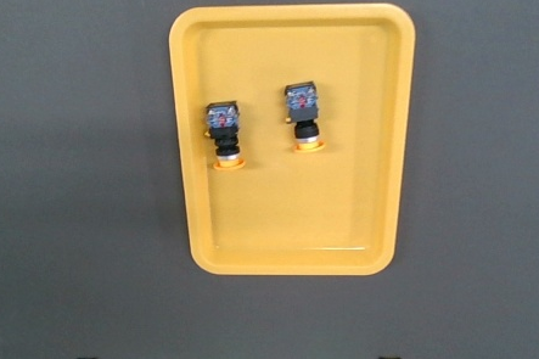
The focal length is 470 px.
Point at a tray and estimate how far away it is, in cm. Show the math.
Pixel: (288, 230)
Endpoints: (292, 5), (292, 274)
Size in the image = 274 − 5 = 269 px
Actual size ≈ 33.4 cm
Depth = focal length × actual size ÷ size in the image = 470 × 33.4 ÷ 269 = 58.4 cm
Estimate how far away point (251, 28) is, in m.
0.530
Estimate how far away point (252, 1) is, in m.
0.522
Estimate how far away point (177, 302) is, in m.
0.696
